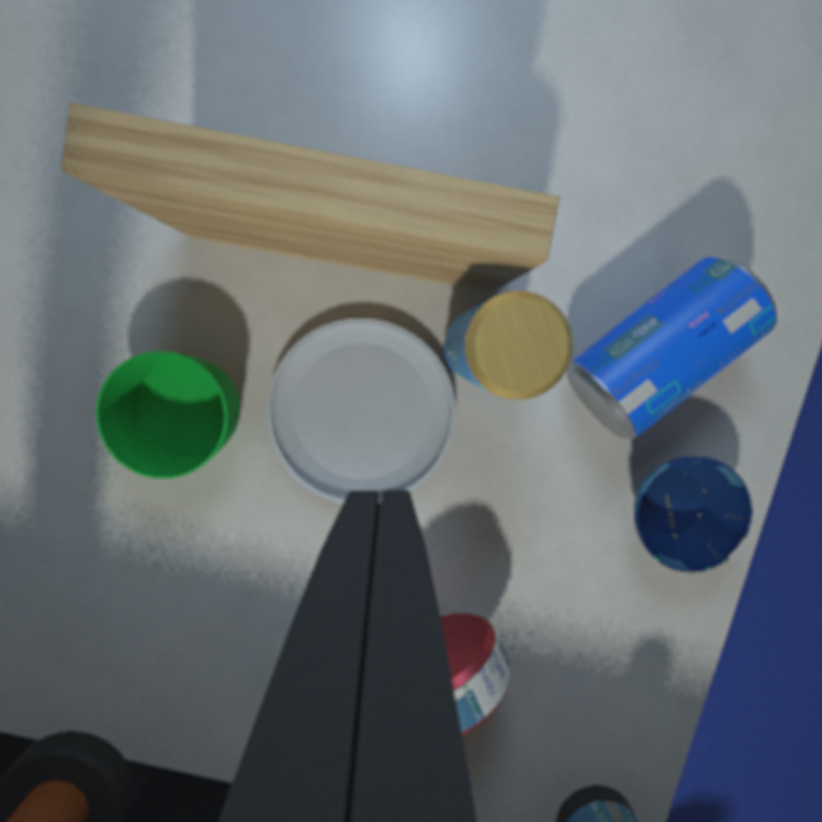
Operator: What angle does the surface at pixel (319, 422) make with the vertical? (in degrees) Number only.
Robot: 90
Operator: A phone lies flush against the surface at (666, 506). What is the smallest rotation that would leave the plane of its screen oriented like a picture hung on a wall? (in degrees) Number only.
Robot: 90
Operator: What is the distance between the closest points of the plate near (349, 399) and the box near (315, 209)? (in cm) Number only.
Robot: 3.4
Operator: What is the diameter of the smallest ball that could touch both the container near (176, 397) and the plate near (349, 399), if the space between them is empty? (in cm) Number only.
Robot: 1.9
